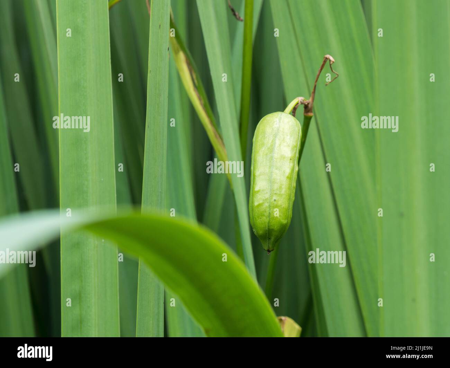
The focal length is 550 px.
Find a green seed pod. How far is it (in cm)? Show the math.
Position in the image: (274, 176)
Edges: (267, 250), (279, 112)
Apparent span = sqrt((279 - 267)^2 + (250 - 112)^2) = 139 px
Physical span ≈ 5.4 cm
Distance = focal length * physical span / apparent span = 550 * 5.4 / 139 = 21.4 cm
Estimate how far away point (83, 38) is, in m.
0.21
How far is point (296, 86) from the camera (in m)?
0.29
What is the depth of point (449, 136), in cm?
18.9
